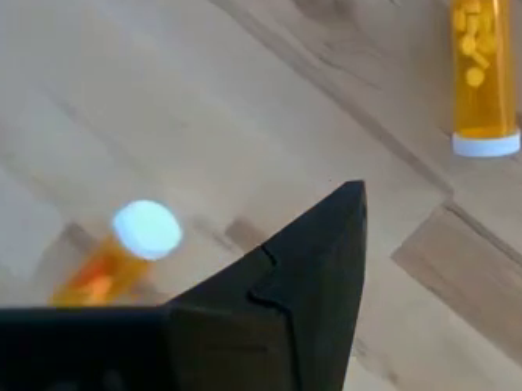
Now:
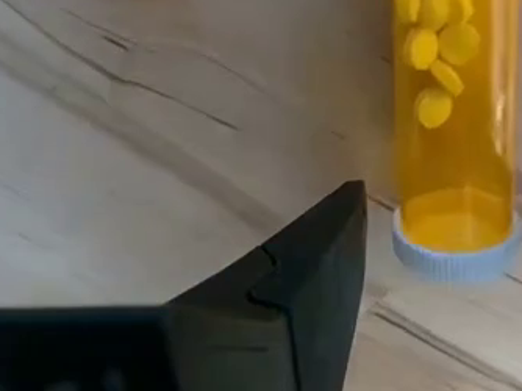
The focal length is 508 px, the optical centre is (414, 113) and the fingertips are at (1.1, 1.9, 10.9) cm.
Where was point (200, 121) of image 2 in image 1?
[363, 85]
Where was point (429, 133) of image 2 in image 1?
[473, 89]
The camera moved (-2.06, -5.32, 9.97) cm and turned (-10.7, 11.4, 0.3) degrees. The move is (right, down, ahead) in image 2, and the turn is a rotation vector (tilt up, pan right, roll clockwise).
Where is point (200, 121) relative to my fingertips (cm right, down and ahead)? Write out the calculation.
In image 1: (363, 85)
Lens distortion: small
Without the rotation = (363, 85) rotated by (10.7, -11.4, -0.3) degrees = (254, -15)
Disparity in y = -15 - 121 = -136 px
Pixels from centre = -15 - 113 = -128 px
Depth = (focal length * move down - pixels from centre * move ahead) / disparity = (508 * (-5.32) - (-128) * 9.97) / (-136) = (-2702.56 - (-1276.16)) / (-136) = -1426.4 / (-136) = 10.5 cm
Right of the camera = (x - centre x) * depth / focal length = (200 - 414) * 10.5 / 508 = -4.4 cm
Down from the camera = (y - centre y) * depth / focal length = (121 - 113) * 10.5 / 508 = 0.2 cm
Offset = (right, down, depth) - fingertips = (-4.4, 0.2, 10.5) - (1.1, 1.9, 10.9) = (-5.5, -1.7, -0.4) cm
Between the fingers? no
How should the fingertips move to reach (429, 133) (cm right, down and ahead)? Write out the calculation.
In image 1: (473, 89)
Lens distortion: small
Without the rotation = (473, 89) rotated by (10.7, -11.4, -0.3) degrees = (371, -8)
Disparity in y = -8 - 133 = -141 px
Pixels from centre = -8 - 113 = -121 px
Depth = (focal length * move down - pixels from centre * move ahead) / disparity = (508 * (-5.32) - (-121) * 9.97) / (-141) = (-2702.56 - (-1206.37)) / (-141) = -1496.19 / (-141) = 10.6 cm
Right of the camera = (x - centre x) * depth / focal length = (429 - 414) * 10.6 / 508 = 0.3 cm
Down from the camera = (y - centre y) * depth / focal length = (133 - 113) * 10.6 / 508 = 0.4 cm
Offset = (right, down, depth) - fingertips = (0.3, 0.4, 10.6) - (1.1, 1.9, 10.9) = (-0.8, -1.5, -0.3) cm
Between the fingers? maybe
